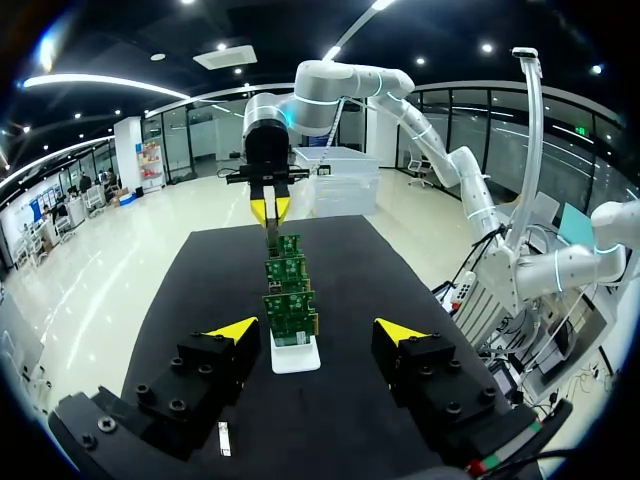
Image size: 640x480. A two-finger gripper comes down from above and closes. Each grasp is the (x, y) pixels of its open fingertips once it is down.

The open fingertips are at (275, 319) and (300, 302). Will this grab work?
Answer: No

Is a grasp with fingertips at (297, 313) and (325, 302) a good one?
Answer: No

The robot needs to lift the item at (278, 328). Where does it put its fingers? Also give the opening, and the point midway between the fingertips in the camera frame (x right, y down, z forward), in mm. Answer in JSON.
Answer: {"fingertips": [[259, 313], [321, 306]], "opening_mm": 84, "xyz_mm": [-41, 88, 265]}

